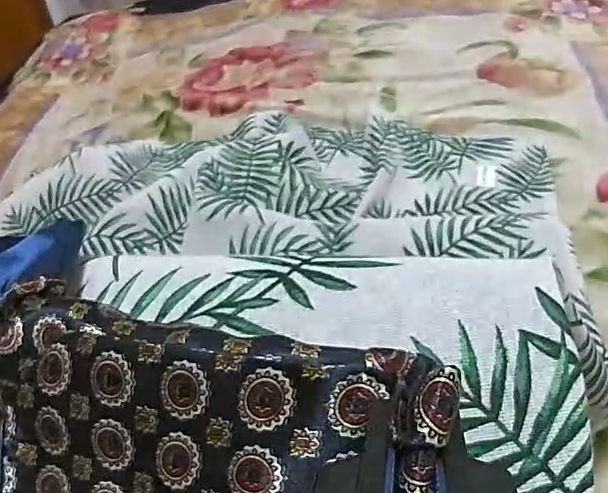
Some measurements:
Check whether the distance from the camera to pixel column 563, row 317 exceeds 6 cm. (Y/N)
Y
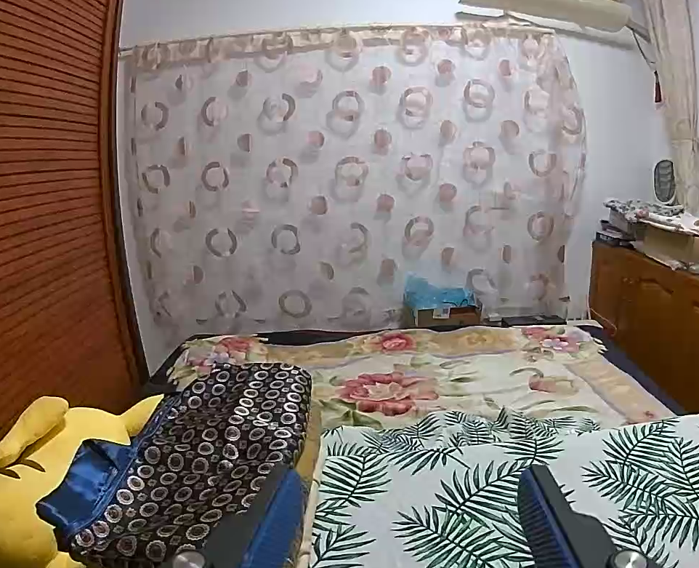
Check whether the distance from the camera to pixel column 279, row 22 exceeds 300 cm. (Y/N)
N
